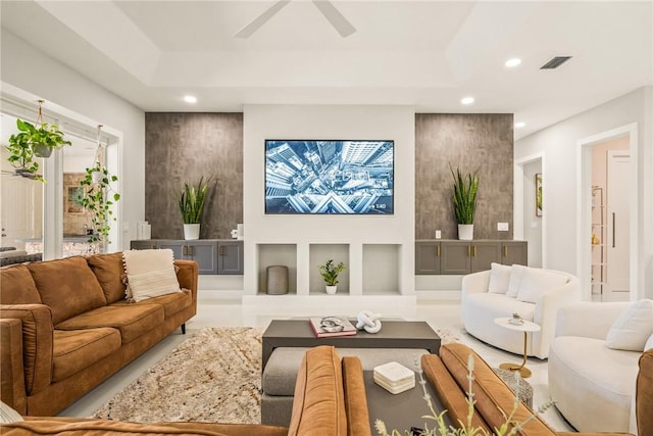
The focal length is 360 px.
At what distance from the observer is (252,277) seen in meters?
4.95

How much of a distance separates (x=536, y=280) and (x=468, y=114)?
307cm

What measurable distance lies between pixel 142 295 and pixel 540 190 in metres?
6.86

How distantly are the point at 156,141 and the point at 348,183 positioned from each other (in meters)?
3.03

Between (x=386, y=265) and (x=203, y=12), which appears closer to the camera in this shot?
(x=203, y=12)

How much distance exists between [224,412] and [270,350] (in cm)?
44

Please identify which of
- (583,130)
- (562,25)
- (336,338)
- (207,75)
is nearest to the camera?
(336,338)

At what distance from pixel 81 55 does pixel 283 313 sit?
3.57 m

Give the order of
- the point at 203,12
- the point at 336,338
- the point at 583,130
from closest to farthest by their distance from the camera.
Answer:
the point at 336,338
the point at 203,12
the point at 583,130

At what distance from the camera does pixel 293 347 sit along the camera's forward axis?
7.54ft

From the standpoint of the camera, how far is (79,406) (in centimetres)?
227

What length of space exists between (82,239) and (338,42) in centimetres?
375

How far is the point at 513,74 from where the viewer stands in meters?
3.94

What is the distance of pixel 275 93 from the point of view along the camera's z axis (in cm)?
453

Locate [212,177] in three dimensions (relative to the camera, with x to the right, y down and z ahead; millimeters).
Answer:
(-1745, -626, 5445)

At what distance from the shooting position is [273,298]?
4898 millimetres

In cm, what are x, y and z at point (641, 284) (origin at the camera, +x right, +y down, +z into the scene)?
(375, 79, 423)

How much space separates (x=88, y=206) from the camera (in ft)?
13.6

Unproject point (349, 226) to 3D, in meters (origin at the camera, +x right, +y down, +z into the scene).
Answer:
(0.32, 0.11, 4.99)

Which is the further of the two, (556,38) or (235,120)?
(235,120)

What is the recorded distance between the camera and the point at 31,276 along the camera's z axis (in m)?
2.51

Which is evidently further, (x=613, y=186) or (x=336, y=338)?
(x=613, y=186)

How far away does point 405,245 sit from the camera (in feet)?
16.4
